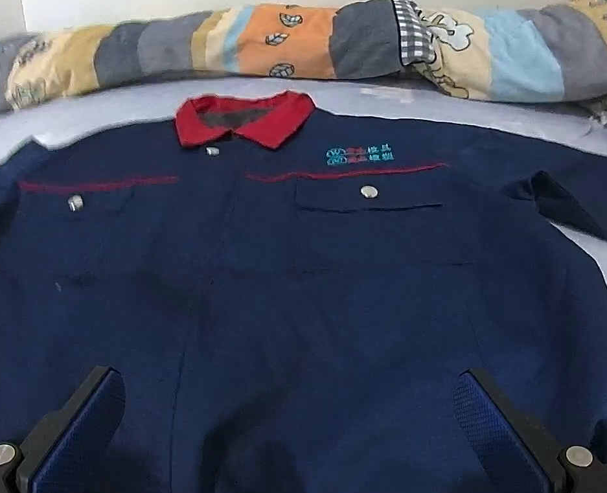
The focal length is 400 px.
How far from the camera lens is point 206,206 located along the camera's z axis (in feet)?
1.027

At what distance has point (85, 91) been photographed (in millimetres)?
746

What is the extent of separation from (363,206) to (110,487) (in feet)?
0.849

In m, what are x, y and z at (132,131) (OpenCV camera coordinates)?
(-0.224, -0.153, 0.478)

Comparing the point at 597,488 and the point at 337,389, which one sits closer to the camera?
the point at 597,488

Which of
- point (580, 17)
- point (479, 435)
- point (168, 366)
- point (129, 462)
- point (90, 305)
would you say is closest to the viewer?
point (479, 435)

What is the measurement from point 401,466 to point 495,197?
0.228 metres

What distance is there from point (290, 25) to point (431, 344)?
0.654 m

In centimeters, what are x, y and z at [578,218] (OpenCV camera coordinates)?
(24.4, -2.6, 29.4)

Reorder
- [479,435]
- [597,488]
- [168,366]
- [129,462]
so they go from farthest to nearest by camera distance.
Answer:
[168,366] > [129,462] > [479,435] > [597,488]

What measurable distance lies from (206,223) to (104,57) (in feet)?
2.118

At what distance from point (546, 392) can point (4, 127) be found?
0.977 metres

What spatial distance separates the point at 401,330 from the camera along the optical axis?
0.721ft

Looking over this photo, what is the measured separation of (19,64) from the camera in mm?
713

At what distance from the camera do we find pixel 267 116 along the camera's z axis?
46.9 cm

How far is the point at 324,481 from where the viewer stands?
6.06 inches

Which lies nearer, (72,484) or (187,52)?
(72,484)

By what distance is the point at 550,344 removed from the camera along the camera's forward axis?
196mm

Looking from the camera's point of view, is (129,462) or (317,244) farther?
(317,244)

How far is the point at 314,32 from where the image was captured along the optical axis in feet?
2.123

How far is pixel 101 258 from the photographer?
10.55 inches

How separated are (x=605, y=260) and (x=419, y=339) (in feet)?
0.676

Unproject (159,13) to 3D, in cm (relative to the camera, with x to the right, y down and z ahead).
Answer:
(-46.6, -76.5, 108.9)
